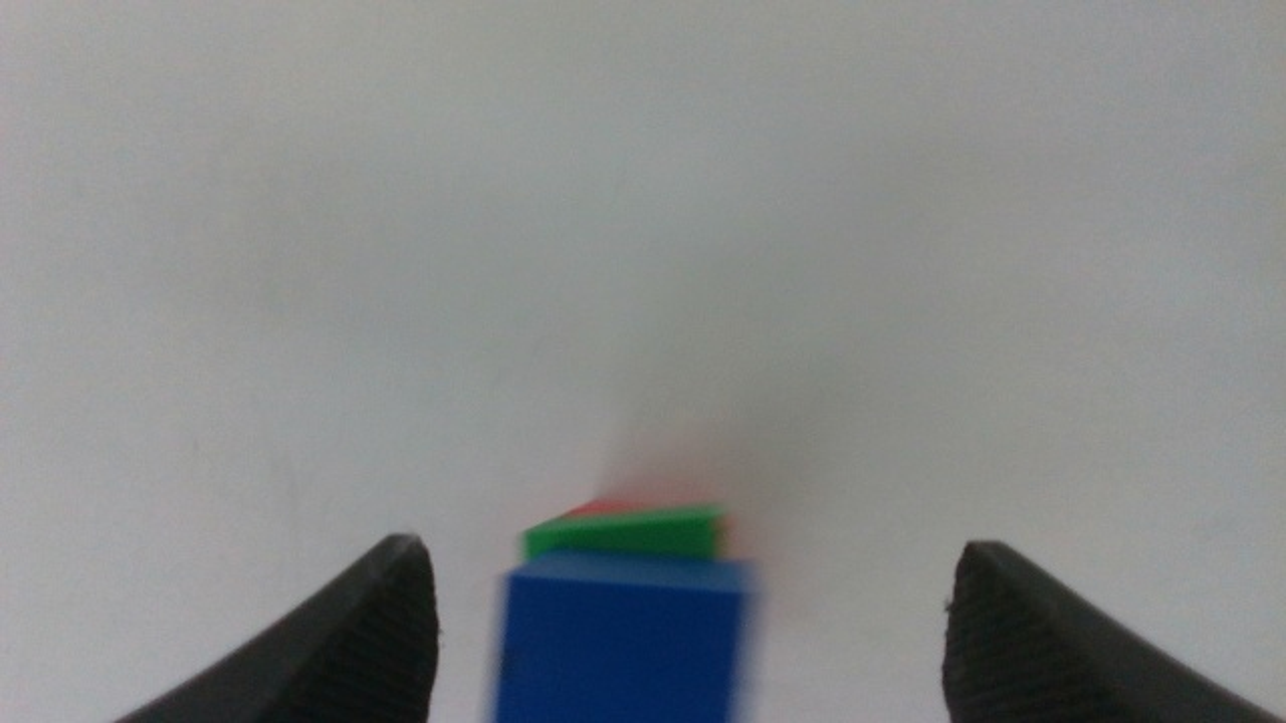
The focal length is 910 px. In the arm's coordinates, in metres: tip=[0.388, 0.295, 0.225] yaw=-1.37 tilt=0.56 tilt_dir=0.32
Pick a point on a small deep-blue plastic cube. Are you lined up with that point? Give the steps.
Small deep-blue plastic cube: at (623, 623)
Going straight down, the gripper lands at: (704, 573)
Gap right in the image ≈ -0.017 m
Gap up in the image ≈ -0.009 m
Image right, in the arm's axes = (cos(yaw), sin(yaw)) = (cos(-1.37), sin(-1.37)) = (0.199, -0.980)
Image up, in the arm's axes = (-sin(yaw), cos(yaw)) = (0.980, 0.199)
Move = gap right · image right + gap up · image up = -0.017 · (0.199, -0.980) + (-0.009) · (0.980, 0.199) = (-0.012, 0.015) m
New position = tip + move = (0.388, 0.295) + (-0.012, 0.015) = (0.376, 0.310) m
Distance to move = √((-0.012)² + 0.015²) = 0.019 m
Lined up (within 0.02 m)? 0.019 < 0.02, so yes
